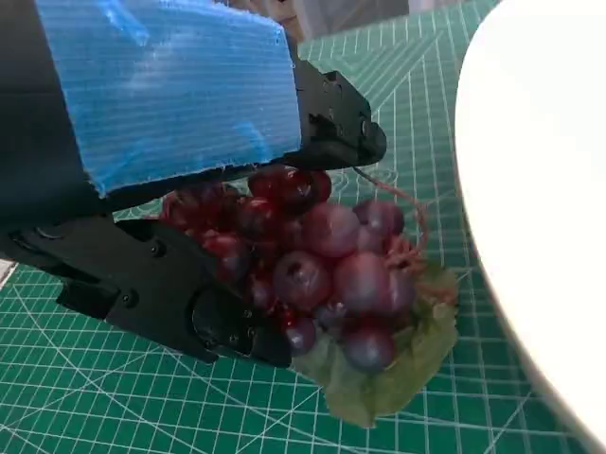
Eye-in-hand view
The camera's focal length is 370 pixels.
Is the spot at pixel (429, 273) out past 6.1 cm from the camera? yep
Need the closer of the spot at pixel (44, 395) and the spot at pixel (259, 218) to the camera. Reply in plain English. Between the spot at pixel (44, 395) and the spot at pixel (259, 218), the one more in the foreground is the spot at pixel (259, 218).
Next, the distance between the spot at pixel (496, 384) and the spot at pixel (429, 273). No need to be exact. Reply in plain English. The actual distance between the spot at pixel (496, 384) and the spot at pixel (429, 273) is close to 4 cm.
